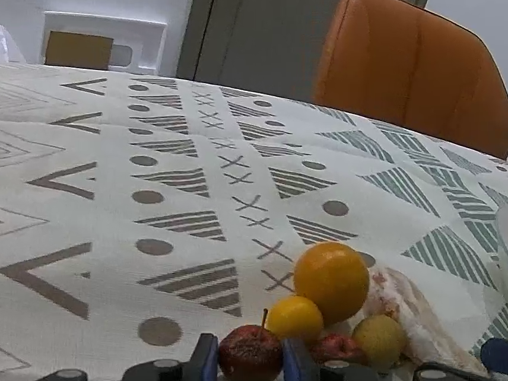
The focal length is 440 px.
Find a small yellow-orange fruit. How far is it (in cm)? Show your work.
Pixel: (295, 317)
Opposite edges: (267, 314), (323, 321)
Apparent size = √((323 − 267)² + (321 − 314)²) = 56 px
Real size ≈ 2.5 cm
Depth = focal length × real size / apparent size = 440 × 2.5 / 56 = 19.6 cm
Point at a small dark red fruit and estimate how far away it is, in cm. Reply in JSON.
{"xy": [250, 354], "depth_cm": 14.6}
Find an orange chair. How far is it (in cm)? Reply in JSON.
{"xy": [411, 73], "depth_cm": 75.5}
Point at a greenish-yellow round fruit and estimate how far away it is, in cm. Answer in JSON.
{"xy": [379, 336], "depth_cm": 19.1}
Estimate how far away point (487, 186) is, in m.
0.438
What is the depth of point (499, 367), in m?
0.191
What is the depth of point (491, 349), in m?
0.195
